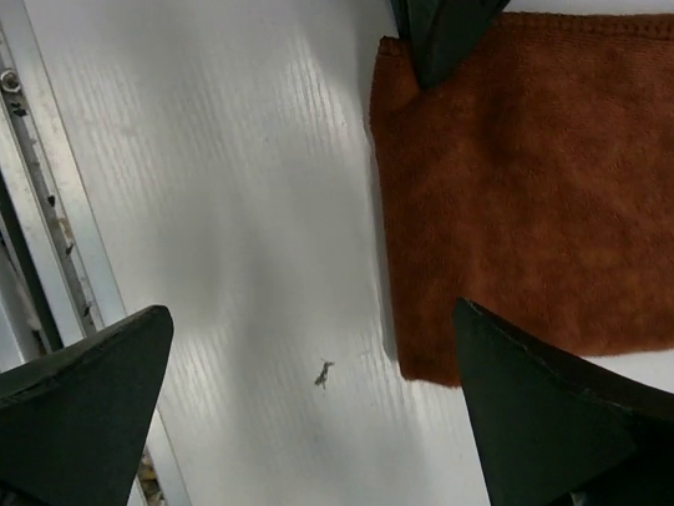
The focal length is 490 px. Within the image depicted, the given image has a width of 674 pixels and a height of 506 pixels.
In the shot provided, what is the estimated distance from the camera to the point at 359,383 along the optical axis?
0.212 meters

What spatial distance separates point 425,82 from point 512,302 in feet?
0.317

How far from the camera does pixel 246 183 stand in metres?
0.194

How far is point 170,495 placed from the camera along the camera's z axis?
0.206 m

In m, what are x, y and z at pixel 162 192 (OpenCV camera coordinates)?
(-0.068, -0.023, 0.189)

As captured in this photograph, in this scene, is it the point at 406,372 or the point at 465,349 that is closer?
the point at 465,349

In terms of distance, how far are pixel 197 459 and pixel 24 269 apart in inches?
4.07

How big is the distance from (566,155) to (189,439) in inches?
7.69

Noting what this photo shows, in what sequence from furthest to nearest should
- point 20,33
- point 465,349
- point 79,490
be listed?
point 20,33 > point 465,349 > point 79,490

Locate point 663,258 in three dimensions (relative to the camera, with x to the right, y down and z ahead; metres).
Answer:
(0.142, 0.002, 0.214)

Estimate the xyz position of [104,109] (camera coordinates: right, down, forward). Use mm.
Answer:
(-87, -54, 182)

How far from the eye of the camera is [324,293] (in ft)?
0.671

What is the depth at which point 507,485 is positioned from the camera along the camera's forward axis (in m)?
0.105

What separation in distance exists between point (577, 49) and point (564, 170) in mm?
49

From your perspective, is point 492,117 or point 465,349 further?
point 492,117

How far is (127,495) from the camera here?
115 mm

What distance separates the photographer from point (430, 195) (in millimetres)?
198

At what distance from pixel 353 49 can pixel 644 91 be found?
123mm

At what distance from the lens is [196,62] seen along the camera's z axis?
185 mm

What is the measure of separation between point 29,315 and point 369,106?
0.515 feet

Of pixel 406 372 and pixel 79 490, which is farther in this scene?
pixel 406 372

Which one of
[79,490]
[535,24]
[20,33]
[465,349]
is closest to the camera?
[79,490]

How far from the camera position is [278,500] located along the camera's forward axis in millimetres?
214
